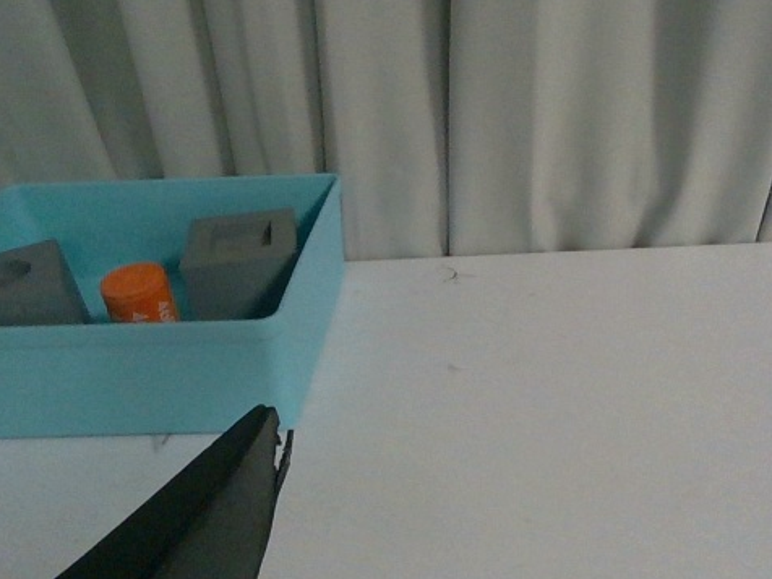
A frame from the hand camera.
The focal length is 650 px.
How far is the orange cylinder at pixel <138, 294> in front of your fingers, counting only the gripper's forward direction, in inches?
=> About 12.7 inches along the axis.
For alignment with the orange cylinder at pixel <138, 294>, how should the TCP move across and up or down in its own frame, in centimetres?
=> To center the orange cylinder at pixel <138, 294> on the tool axis, the gripper moves 24.7 centimetres left and 18.5 centimetres down.
